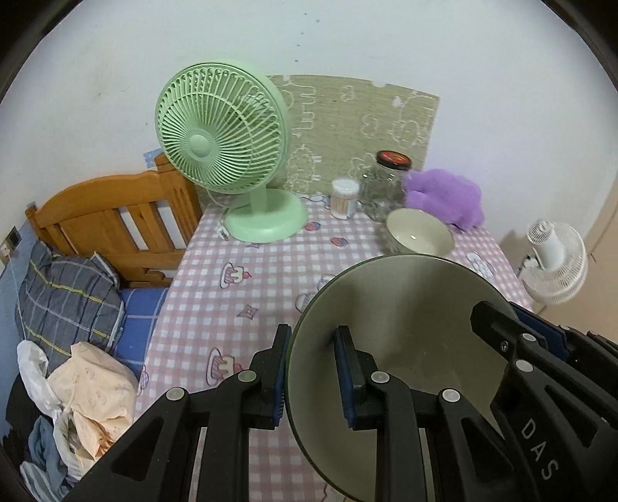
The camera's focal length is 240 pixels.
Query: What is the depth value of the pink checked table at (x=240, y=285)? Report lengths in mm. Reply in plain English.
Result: From where the picture was taken, the pink checked table at (x=240, y=285) is about 365 mm away.
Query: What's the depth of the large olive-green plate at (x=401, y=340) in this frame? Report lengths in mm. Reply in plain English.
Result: From the viewpoint of this photo, the large olive-green plate at (x=401, y=340) is 134 mm away.
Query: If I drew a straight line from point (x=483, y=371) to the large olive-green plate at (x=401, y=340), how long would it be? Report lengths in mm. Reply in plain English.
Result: The distance separating point (x=483, y=371) and the large olive-green plate at (x=401, y=340) is roughly 57 mm.
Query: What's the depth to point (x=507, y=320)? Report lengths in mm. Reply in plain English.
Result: The distance from the camera to point (x=507, y=320) comes out to 91 mm.
